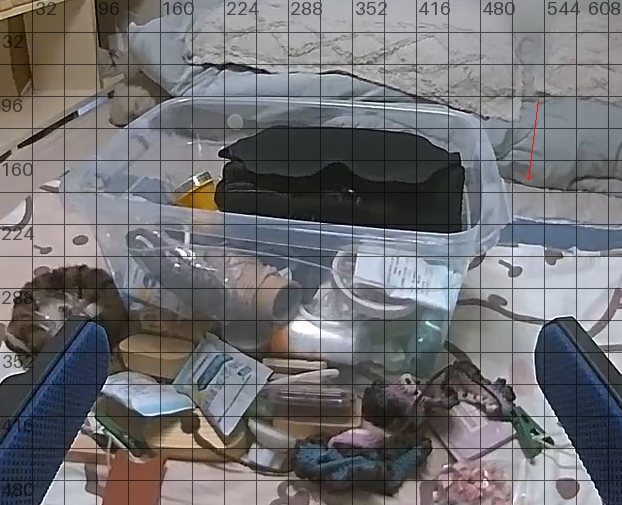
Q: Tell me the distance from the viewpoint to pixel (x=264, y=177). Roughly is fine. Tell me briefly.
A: Depth: 500 mm.
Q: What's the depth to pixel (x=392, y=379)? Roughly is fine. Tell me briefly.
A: Roughly 446 mm from the viewpoint.
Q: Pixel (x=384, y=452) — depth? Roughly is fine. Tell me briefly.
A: Estimated at 369 mm.
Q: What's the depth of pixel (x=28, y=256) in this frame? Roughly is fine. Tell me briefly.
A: 625 mm or so.
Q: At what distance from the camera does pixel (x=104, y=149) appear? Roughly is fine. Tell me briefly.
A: Looks like 477 mm.
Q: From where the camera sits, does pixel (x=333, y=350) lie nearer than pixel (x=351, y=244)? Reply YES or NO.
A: NO
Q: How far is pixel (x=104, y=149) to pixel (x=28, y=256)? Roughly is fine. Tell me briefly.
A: The distance is about 262 mm.
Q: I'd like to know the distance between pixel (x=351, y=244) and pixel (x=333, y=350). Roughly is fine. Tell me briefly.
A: About 140 mm.
